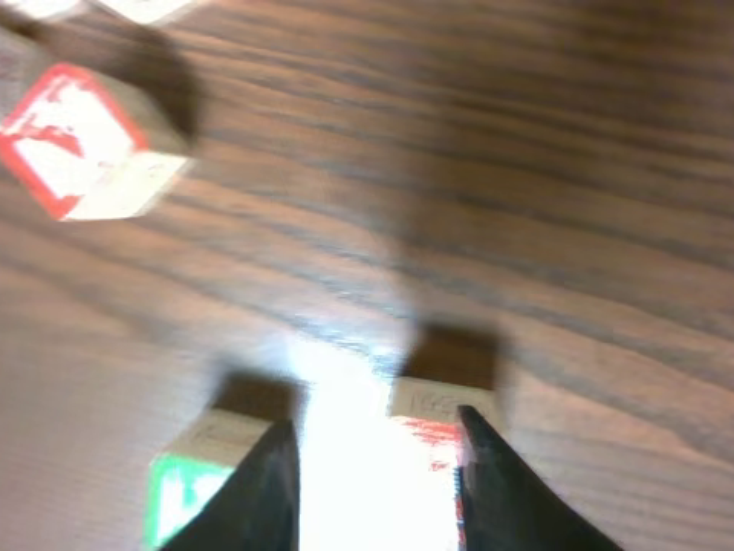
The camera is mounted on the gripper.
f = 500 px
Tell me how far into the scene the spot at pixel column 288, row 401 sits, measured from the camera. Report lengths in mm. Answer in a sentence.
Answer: The range from the camera to the spot at pixel column 288, row 401 is 160 millimetres.
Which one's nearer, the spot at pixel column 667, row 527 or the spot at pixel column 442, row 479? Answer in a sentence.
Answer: Between the spot at pixel column 667, row 527 and the spot at pixel column 442, row 479, the one more in the foreground is the spot at pixel column 442, row 479.
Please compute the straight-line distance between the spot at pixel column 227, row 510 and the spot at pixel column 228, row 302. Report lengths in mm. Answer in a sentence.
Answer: A straight line from the spot at pixel column 227, row 510 to the spot at pixel column 228, row 302 would be 101 millimetres long.
